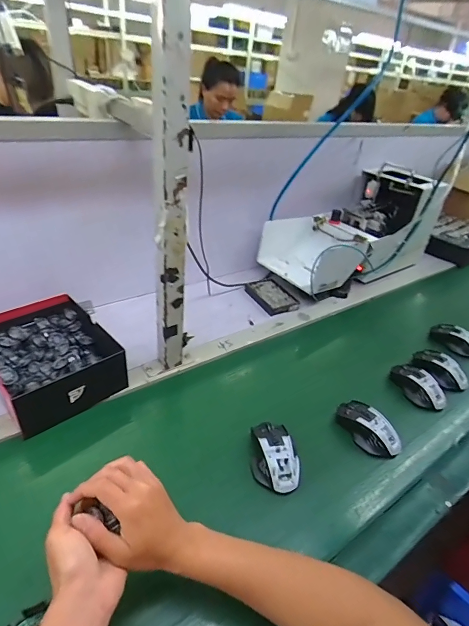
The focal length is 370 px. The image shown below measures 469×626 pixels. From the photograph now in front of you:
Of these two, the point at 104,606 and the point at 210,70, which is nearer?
the point at 104,606

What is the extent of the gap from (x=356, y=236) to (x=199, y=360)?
58.1 centimetres

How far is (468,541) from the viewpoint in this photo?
3.366 feet

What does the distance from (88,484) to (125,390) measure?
30.0 centimetres

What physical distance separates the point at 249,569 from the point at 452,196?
1.55 metres

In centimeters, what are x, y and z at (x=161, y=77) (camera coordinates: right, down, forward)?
(-9.0, -29.0, 45.7)

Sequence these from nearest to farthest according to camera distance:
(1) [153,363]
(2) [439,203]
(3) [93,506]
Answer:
(3) [93,506] → (1) [153,363] → (2) [439,203]

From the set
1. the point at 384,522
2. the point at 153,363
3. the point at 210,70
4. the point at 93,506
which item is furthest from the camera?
the point at 210,70

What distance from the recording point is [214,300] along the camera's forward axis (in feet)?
3.11

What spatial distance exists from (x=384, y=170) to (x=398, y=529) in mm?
981

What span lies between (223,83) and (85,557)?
6.333 ft

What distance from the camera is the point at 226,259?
1.09 m

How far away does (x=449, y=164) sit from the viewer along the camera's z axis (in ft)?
3.19

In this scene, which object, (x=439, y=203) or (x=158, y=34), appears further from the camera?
(x=439, y=203)

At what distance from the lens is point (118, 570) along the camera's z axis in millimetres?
370

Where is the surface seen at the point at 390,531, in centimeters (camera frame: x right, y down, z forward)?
(21.4, 29.9, 50.8)

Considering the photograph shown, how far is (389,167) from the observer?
111.1 cm

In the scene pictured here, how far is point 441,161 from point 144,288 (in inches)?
34.06

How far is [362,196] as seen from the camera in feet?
3.82

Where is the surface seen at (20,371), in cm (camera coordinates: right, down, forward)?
(-36.7, 10.0, 63.6)

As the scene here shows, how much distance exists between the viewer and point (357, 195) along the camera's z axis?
116.0 cm

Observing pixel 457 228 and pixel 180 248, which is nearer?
pixel 180 248

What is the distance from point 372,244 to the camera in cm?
101.4
